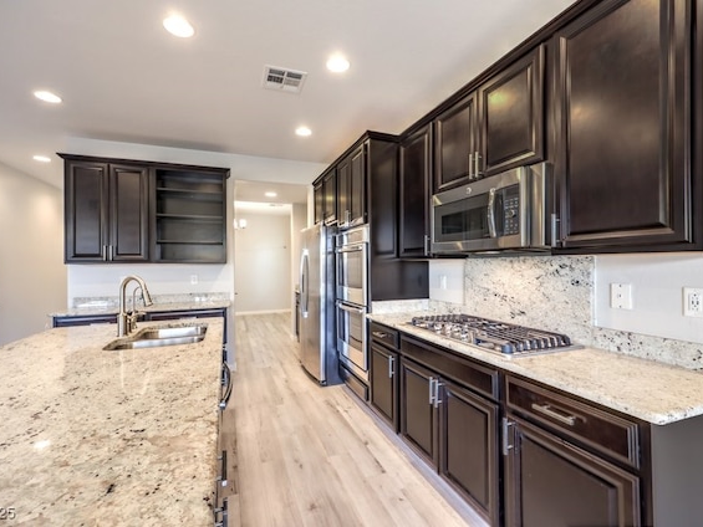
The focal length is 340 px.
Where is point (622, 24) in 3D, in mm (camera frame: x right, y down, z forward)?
(1038, -919, 1332)

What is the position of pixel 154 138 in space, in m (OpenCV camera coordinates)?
(-2.20, -1.40, 3.72)

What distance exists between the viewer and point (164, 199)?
13.6 feet

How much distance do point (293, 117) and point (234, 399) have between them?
2814mm

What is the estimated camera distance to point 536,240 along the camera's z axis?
167cm

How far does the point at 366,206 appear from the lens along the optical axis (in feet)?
9.81

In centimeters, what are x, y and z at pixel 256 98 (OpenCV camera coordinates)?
(-80, -139, 284)

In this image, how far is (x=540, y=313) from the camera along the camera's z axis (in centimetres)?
206

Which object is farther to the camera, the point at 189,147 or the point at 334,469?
the point at 189,147

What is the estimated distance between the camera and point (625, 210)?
4.38 ft

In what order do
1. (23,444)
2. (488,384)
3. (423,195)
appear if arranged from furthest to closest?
(423,195), (488,384), (23,444)

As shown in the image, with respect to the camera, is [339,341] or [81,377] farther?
[339,341]

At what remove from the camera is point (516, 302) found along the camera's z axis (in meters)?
2.24

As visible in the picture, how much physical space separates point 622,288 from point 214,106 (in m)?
3.19

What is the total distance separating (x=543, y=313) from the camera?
80.5 inches

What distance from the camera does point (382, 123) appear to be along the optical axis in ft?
11.1

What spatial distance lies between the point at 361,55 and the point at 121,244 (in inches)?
123

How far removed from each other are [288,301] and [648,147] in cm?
863

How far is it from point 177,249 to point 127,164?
1.08 m

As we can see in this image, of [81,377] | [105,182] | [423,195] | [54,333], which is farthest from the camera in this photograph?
[105,182]

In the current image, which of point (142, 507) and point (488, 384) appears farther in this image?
point (488, 384)

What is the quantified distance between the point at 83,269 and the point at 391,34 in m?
3.99

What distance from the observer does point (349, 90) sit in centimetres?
271
